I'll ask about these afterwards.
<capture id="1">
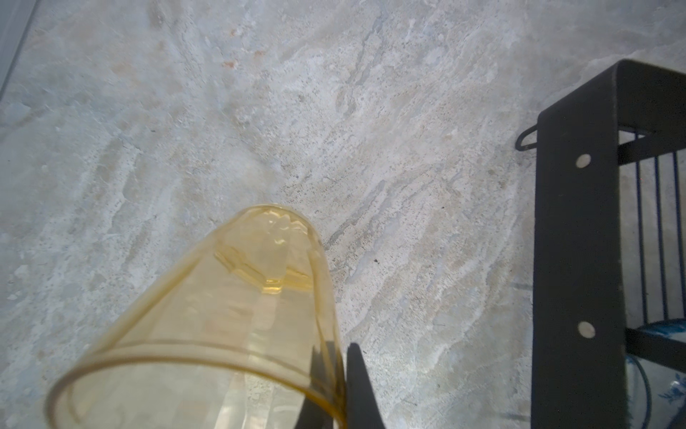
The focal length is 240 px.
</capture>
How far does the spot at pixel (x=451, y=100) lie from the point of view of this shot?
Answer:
213 mm.
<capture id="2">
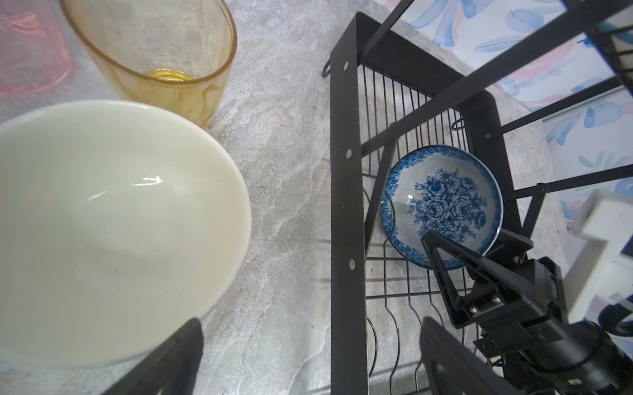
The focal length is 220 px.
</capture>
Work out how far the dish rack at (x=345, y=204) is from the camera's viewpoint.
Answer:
206 mm.
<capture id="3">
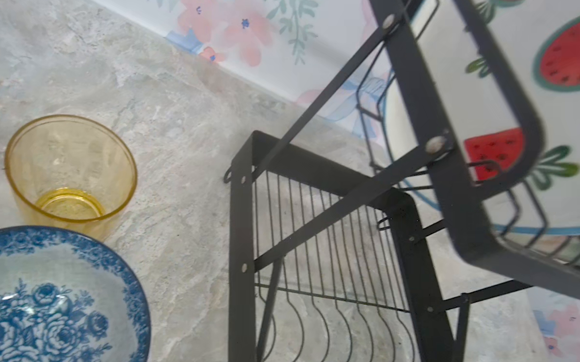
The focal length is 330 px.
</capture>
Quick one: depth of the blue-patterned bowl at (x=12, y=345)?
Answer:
162 mm.
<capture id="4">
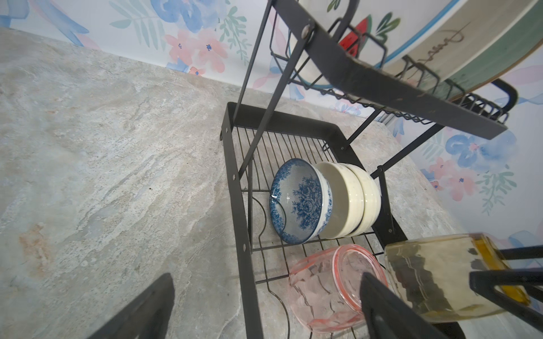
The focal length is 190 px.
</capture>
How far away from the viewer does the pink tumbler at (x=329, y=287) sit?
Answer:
194 mm.
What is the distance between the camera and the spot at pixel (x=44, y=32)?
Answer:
386 mm.
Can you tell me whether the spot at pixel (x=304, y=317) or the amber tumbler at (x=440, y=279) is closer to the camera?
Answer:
The amber tumbler at (x=440, y=279).
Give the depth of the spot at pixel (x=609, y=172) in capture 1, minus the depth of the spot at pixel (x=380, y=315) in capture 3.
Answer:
-315 mm.
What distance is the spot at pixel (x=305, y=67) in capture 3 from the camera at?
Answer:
566 mm.
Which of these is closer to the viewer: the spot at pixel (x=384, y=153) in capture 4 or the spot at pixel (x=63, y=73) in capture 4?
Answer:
The spot at pixel (x=63, y=73) in capture 4.
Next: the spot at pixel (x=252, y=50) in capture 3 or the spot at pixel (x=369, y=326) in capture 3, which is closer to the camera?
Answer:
The spot at pixel (x=369, y=326) in capture 3.
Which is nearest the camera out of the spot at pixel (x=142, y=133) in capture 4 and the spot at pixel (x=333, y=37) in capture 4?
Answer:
The spot at pixel (x=333, y=37) in capture 4.
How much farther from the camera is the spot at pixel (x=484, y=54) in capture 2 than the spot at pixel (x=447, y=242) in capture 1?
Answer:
307 mm.
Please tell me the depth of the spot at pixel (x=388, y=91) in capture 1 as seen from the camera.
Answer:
208 mm.
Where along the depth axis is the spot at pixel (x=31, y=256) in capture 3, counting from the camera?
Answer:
171 mm.
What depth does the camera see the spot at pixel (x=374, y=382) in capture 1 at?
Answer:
175 mm.
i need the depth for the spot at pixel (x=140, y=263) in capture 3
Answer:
292 mm.
